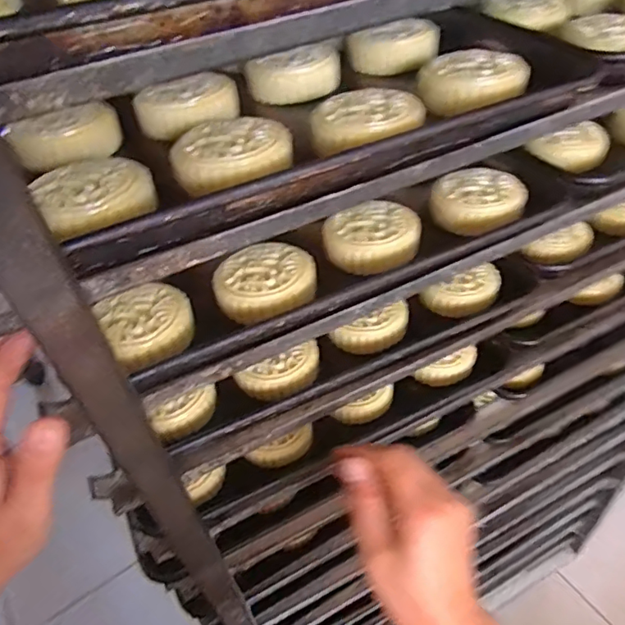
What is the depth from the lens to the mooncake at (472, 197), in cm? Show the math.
Edge pixels: (428, 201), (527, 201)
Real size across the line of sight ≈ 8.2 cm
Size in the image = 527 − 428 = 99 px
Focal length ≈ 530 px
Distance = focal length × real size ÷ size in the image = 530 × 8.2 ÷ 99 = 43.9 cm
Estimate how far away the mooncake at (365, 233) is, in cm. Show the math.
Edge pixels: (321, 237), (420, 237)
Real size across the line of sight ≈ 7.7 cm
Size in the image = 420 − 321 = 99 px
Distance = focal length × real size ÷ size in the image = 530 × 7.7 ÷ 99 = 41.2 cm
